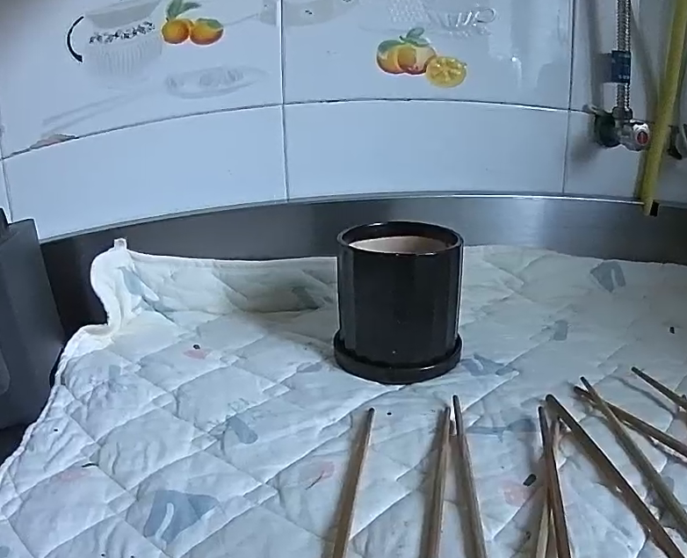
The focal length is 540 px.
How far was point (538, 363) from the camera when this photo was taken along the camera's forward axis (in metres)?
0.457

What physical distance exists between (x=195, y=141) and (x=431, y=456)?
41.7 centimetres

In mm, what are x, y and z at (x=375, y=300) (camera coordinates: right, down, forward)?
(25, 17, 425)

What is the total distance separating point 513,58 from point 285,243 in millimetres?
337

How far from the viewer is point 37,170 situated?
546 millimetres

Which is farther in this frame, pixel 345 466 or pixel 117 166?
pixel 117 166

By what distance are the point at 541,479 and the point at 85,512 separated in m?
0.302

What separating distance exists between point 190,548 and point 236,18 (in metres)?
0.503

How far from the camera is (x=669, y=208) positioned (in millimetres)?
629

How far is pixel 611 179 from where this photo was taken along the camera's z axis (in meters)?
0.636

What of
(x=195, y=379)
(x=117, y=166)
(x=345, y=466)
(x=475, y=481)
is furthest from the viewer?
(x=117, y=166)

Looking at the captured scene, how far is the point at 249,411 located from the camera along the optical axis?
1.330ft

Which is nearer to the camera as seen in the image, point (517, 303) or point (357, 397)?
point (357, 397)

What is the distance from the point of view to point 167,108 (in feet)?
1.802

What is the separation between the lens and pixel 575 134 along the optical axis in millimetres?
611

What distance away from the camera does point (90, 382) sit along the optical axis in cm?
46.2

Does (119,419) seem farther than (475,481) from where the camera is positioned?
Yes

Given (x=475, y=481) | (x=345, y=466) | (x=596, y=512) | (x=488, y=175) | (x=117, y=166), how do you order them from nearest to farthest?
(x=596, y=512)
(x=475, y=481)
(x=345, y=466)
(x=117, y=166)
(x=488, y=175)

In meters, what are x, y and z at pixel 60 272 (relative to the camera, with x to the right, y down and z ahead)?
(-0.319, -0.024, 0.552)

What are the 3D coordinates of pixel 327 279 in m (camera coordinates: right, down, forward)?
(-0.018, 0.000, 0.597)

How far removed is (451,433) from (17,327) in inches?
14.69

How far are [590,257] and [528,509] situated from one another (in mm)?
437

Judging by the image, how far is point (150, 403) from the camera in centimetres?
42.2
